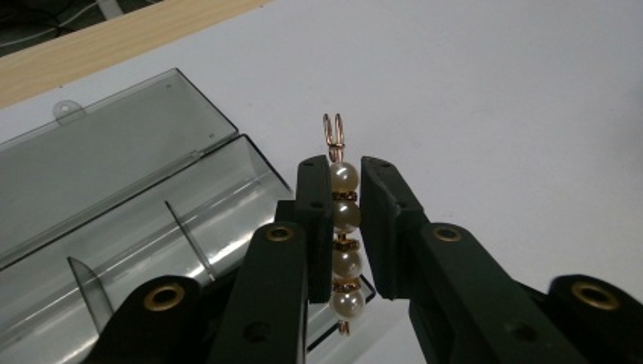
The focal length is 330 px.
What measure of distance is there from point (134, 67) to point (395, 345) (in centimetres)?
30.5

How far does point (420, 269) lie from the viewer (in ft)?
0.24

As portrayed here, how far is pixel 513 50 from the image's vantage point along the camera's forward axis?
319mm

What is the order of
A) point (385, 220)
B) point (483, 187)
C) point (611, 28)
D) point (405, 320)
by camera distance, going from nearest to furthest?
point (385, 220) < point (405, 320) < point (483, 187) < point (611, 28)

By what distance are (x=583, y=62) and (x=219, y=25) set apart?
1.170 feet

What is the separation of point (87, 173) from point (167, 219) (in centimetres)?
7.5

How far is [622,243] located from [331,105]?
230 millimetres

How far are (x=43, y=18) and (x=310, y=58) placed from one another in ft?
4.88

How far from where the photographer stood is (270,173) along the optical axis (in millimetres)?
200

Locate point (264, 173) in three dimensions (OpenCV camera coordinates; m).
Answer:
(-0.037, -0.006, 0.214)

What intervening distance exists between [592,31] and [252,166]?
0.38 meters

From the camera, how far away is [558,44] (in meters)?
0.33

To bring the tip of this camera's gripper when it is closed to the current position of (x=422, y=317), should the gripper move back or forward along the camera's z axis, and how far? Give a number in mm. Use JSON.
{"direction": "back", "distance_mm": 37}

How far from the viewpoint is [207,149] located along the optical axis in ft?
0.67

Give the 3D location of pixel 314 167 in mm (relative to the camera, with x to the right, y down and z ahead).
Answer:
(-2, -5, 102)

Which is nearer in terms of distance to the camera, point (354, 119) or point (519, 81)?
point (354, 119)

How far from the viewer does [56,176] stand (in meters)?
0.23

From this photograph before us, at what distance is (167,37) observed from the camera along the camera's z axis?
1.063ft

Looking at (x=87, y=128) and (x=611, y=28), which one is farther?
(x=611, y=28)

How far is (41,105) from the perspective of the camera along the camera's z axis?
0.27 m

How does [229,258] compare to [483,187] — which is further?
[483,187]

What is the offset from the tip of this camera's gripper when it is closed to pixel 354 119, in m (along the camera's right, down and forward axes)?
(0.016, -0.053, 0.155)

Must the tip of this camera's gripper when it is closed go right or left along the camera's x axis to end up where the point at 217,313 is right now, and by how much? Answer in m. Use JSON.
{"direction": "left", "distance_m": 0.032}

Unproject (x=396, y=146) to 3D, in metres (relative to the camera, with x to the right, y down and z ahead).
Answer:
(0.058, -0.028, 0.255)

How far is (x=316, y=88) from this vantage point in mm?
282

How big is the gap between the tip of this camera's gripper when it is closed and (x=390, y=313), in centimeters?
11.7

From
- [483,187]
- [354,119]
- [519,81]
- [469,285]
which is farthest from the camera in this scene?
[519,81]
